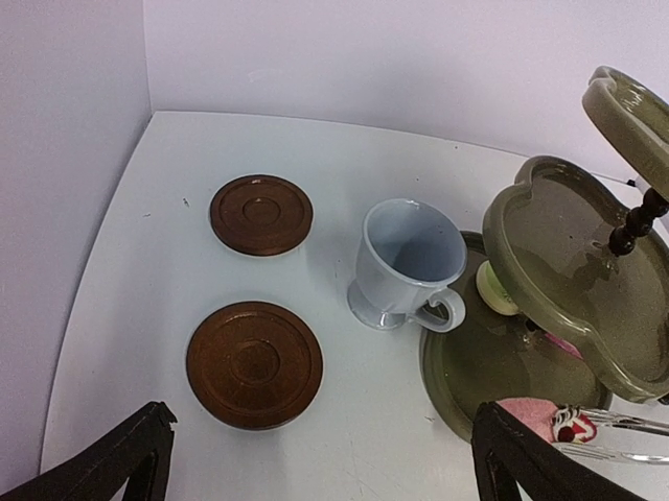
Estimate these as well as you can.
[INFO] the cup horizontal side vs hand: right
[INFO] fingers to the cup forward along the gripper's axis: 221 mm
